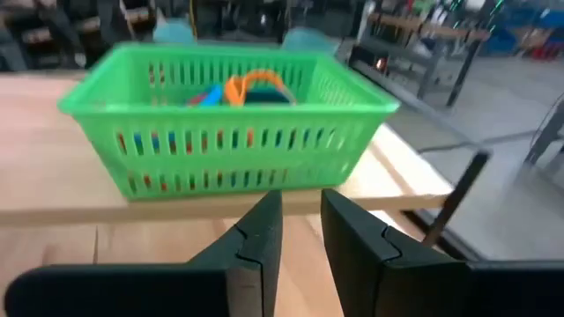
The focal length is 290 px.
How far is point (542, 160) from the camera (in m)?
2.486
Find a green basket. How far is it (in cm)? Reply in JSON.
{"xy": [177, 150], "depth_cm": 13.5}
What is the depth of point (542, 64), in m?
4.952
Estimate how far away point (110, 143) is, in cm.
12.5
